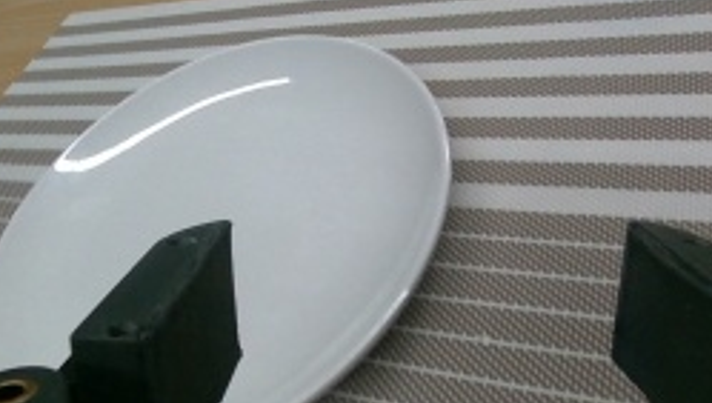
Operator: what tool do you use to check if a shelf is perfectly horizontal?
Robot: a spirit level
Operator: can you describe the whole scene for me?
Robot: a shiny white plate with nothing on it sits on a grey-brown and white striped mat. two dark gripper fingers poke in from the lower left and right, and a bit of light wood-coloured surface shows in the top left corner.
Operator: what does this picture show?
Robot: it shows an empty white plate on a striped mat, seen from between the dark fingers of a gripper.
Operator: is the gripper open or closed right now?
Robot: it's open, with a wide gap between the two dark fingers.
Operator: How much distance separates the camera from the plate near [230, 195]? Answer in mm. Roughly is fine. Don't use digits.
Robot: Two hundred seventy-two millimetres
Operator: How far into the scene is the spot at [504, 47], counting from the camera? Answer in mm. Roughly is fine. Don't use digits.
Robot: Two hundred seventy-one millimetres
